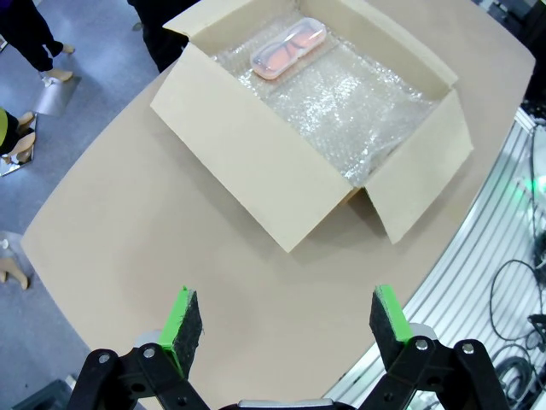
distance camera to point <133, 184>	49.1 cm
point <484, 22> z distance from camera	57.0 cm
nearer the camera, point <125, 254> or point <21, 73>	point <125, 254>
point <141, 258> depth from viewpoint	46.6 cm
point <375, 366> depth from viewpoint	52.4 cm
